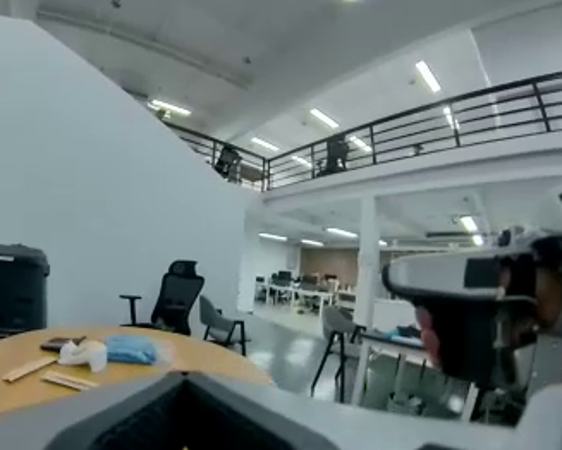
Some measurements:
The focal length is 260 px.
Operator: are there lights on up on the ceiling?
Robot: yes, several are on
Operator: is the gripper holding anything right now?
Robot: no, nothing that i can see
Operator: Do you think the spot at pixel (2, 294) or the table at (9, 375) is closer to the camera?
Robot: table at (9, 375)
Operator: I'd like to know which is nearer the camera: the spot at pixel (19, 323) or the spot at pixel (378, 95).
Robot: spot at pixel (19, 323)
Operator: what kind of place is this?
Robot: an open office with an upper level
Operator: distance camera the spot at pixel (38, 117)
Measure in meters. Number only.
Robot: 1.56
